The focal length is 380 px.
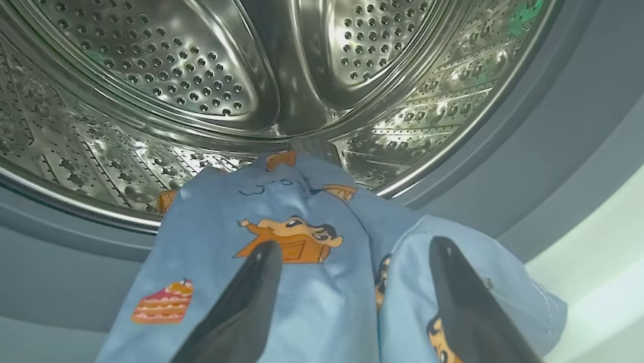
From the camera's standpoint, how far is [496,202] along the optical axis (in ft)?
0.482

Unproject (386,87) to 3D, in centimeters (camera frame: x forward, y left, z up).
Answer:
(43.5, -7.6, 11.1)

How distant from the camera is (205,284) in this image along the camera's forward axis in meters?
0.130

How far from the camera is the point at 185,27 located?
41.1 cm

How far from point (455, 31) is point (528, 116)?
26.8 cm

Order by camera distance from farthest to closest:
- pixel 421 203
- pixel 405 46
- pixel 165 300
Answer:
pixel 405 46, pixel 421 203, pixel 165 300

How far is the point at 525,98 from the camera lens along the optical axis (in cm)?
15.1

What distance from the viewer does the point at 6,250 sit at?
152mm

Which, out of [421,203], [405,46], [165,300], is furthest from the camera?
[405,46]

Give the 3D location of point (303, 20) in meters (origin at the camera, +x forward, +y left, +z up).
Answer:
(0.410, 0.020, 0.175)

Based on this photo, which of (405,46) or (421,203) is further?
(405,46)

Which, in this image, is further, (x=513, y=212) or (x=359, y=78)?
(x=359, y=78)

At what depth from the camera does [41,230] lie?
169 millimetres

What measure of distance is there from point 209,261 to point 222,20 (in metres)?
0.344

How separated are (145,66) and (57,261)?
0.308 metres

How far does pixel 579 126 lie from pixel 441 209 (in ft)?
0.219

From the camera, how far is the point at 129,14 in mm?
397

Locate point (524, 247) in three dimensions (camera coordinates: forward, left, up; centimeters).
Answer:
(14.2, -8.1, -2.7)

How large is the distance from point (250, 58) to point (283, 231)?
329 mm

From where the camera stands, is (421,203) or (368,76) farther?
(368,76)

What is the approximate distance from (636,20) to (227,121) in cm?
39.7

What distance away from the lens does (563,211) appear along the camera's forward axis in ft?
0.435

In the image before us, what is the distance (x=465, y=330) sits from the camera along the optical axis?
0.238 ft
